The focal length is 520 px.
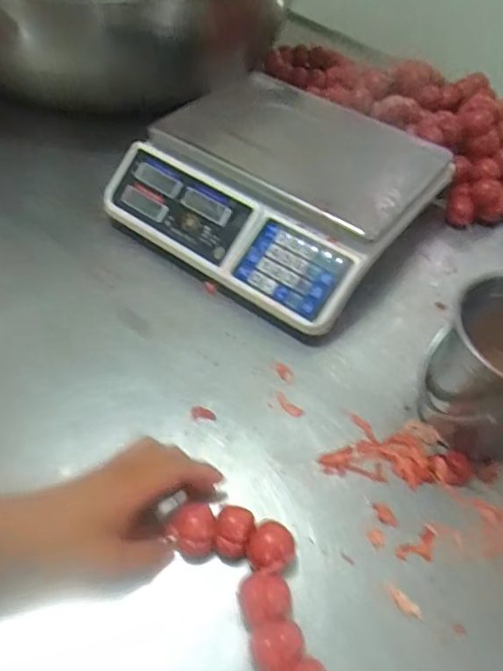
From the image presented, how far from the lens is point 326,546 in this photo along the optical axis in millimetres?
435

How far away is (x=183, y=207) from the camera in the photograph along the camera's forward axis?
2.028 ft

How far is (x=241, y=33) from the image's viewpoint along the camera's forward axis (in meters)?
0.825

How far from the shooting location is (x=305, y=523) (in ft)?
1.463

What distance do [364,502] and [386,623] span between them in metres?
0.095

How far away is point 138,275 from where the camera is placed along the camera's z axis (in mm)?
640

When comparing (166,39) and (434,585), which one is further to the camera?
(166,39)

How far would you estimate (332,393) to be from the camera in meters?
0.522

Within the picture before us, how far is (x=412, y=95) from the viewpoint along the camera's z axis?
2.585ft

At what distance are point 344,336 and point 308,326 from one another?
5.0 centimetres

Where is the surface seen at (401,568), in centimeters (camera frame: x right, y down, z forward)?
(12.4, 19.2, 42.7)

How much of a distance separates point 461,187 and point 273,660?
61.5 centimetres

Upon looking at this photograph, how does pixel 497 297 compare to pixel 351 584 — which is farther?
pixel 497 297

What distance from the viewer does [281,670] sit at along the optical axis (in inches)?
13.79

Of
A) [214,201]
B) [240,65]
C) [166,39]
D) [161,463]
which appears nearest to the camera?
[161,463]

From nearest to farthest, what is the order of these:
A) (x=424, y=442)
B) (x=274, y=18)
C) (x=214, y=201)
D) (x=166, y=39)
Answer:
(x=424, y=442) → (x=214, y=201) → (x=166, y=39) → (x=274, y=18)

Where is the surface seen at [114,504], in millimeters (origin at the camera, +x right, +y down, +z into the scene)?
(-101, 124, 380)

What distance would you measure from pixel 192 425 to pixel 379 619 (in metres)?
0.228

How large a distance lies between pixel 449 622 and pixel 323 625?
0.098 m

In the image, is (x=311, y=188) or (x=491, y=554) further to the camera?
(x=311, y=188)

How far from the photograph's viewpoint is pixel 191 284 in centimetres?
61.1

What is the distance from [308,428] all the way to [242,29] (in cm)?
64.7

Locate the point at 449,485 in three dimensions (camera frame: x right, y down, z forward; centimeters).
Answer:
(18.1, 13.7, 47.4)
